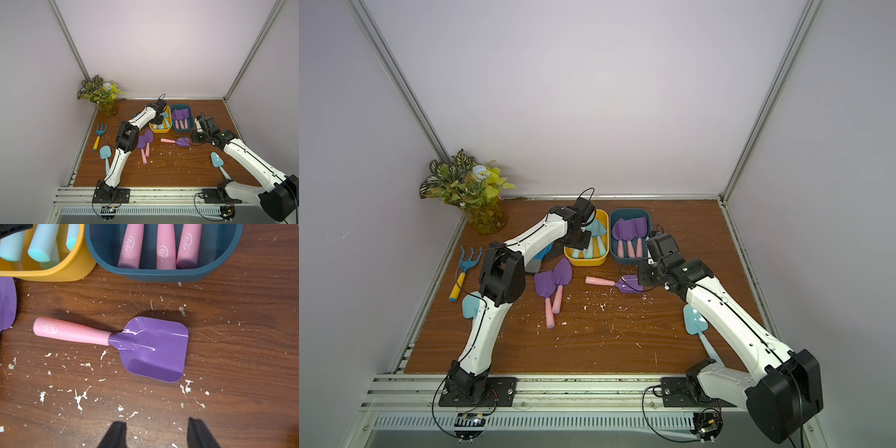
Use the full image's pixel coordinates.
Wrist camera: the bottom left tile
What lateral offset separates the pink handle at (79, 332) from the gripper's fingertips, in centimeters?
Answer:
It's 9.7 cm to the left.
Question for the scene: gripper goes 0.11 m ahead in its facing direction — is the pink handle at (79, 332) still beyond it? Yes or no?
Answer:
Yes
